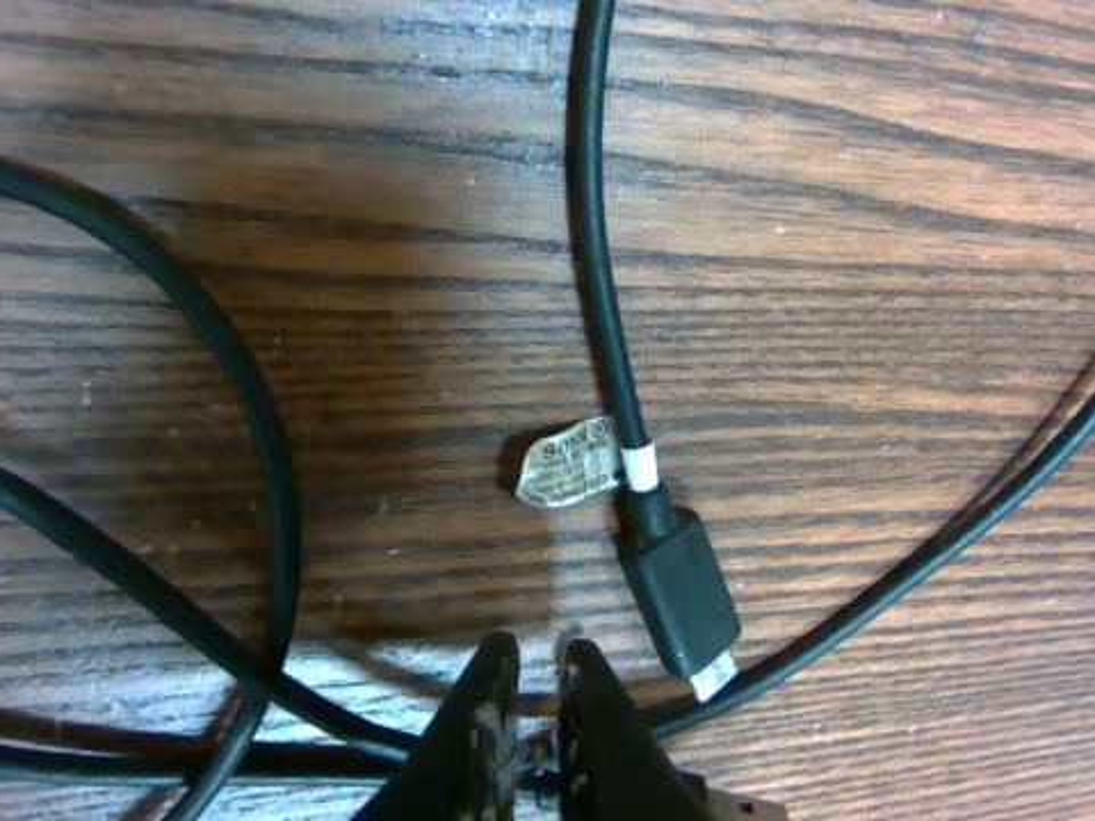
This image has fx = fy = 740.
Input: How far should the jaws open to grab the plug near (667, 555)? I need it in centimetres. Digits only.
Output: 1.3
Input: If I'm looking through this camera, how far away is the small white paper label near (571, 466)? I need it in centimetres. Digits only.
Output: 9.5
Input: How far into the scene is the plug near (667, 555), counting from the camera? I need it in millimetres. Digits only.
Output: 98
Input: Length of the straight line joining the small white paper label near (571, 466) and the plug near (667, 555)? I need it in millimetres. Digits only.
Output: 18
